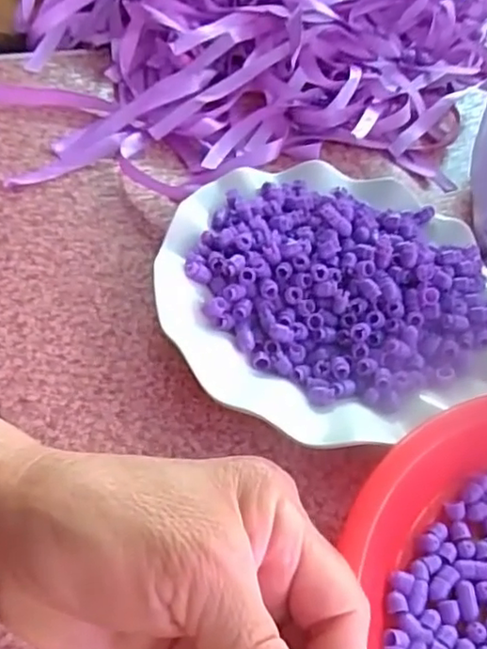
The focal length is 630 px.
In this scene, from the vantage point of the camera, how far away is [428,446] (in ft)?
0.899

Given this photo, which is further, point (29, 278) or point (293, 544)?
point (29, 278)

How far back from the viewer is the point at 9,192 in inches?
14.81

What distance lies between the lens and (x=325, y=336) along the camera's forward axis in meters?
0.321

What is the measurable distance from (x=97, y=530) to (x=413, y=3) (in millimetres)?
479

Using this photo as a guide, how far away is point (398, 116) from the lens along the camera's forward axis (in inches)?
17.75

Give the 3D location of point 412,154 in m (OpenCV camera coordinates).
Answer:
(0.118, -0.114, 0.456)

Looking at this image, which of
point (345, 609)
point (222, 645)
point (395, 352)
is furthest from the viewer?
point (395, 352)

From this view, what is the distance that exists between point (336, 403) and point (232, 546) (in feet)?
0.472

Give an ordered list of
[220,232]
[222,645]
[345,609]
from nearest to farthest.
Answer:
[222,645] → [345,609] → [220,232]

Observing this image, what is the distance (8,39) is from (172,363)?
0.292 metres

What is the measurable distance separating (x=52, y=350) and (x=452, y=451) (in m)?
0.198

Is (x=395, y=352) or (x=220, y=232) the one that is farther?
(x=220, y=232)

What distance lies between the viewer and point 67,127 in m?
0.424

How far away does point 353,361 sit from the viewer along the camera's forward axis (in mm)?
308

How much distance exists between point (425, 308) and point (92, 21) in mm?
333

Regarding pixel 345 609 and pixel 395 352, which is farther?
pixel 395 352

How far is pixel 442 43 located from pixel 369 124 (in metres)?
0.128

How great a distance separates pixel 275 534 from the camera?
18.1 cm

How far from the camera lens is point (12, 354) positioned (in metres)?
0.308

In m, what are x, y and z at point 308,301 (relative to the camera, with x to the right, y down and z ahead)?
(0.034, -0.010, 0.326)

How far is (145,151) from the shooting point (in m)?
0.418

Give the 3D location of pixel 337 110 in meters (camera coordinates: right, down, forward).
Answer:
(0.064, -0.139, 0.443)
